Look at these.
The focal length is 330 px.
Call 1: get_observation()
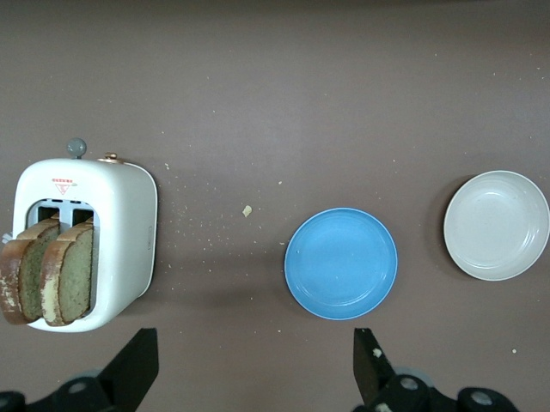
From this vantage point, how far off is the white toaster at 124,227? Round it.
Its depth is about 43 cm.
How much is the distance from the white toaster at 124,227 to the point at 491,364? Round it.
I'd say 70 cm.
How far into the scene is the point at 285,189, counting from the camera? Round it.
Close to 58 cm.
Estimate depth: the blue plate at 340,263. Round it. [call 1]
The camera is 59 cm from the blue plate at 340,263.
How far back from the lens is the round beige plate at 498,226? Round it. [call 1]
It's roughly 60 cm from the lens.
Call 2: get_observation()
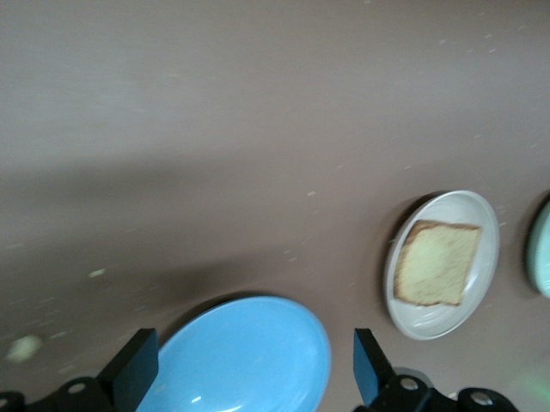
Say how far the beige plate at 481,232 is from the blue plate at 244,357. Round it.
That's roughly 36 cm.
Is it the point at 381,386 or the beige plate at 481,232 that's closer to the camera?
The point at 381,386, it seems.
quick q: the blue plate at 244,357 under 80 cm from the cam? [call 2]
yes
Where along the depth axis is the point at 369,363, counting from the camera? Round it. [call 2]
12 cm, roughly.
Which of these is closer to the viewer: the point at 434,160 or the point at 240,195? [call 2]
The point at 240,195 is nearer.
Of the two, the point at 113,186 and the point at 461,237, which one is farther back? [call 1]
It's the point at 461,237.
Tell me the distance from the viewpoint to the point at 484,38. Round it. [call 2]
I'd estimate 41 cm.
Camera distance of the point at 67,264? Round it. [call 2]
That's 26 cm.
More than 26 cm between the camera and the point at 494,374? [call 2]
yes
